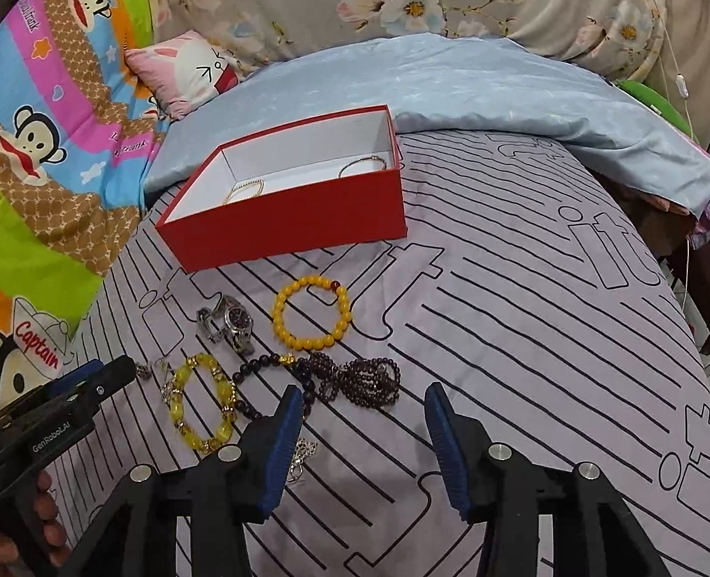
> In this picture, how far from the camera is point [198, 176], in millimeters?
324 mm.
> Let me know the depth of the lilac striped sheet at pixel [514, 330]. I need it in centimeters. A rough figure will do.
18 cm.
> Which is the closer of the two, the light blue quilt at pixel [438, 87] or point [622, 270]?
Point [622, 270].
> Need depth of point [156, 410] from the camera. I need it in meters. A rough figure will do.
0.20 m.
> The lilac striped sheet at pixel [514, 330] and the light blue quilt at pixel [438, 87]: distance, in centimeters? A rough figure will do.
47 cm.
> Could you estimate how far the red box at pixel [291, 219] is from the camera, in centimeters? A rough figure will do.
25 cm.
